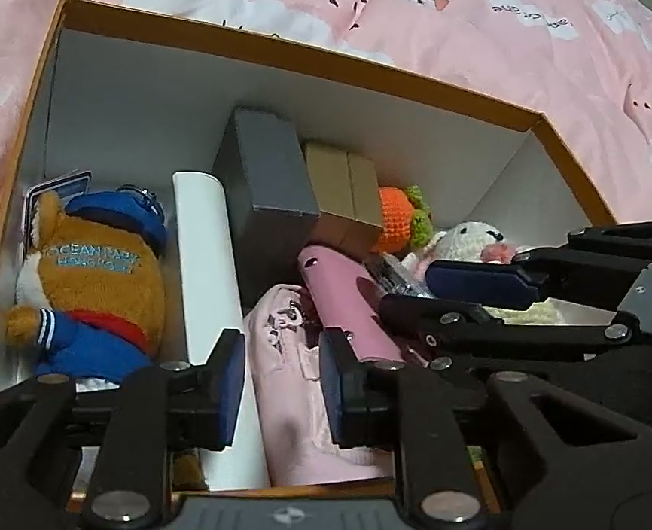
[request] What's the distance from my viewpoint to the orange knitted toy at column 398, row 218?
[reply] 33.6 cm.
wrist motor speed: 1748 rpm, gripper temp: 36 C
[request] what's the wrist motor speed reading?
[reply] 1748 rpm
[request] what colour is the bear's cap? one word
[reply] Blue
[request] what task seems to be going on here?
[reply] Picking or placing items in a box
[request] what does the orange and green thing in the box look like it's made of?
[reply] It looks like crocheted yarn.
